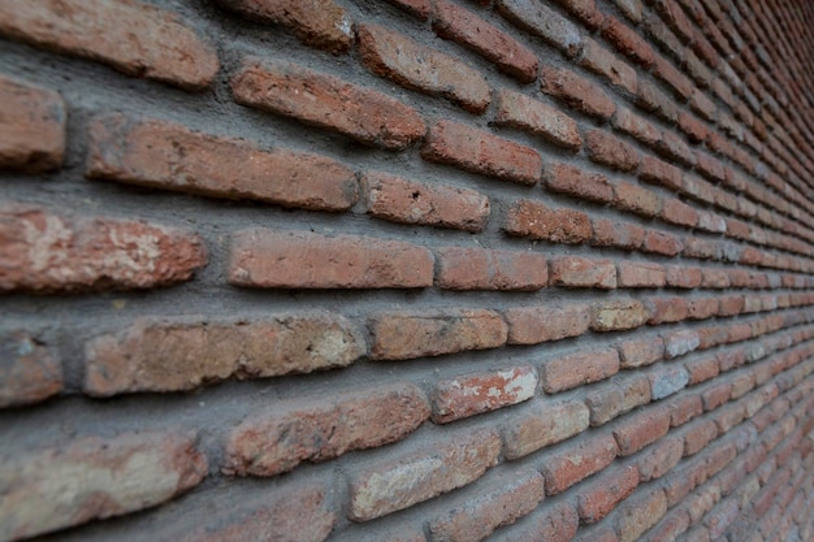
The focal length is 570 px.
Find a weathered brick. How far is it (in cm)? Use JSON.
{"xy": [217, 351], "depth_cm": 39.4}
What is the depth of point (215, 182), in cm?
39.8
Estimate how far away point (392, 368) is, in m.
0.502
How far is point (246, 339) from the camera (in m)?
0.407
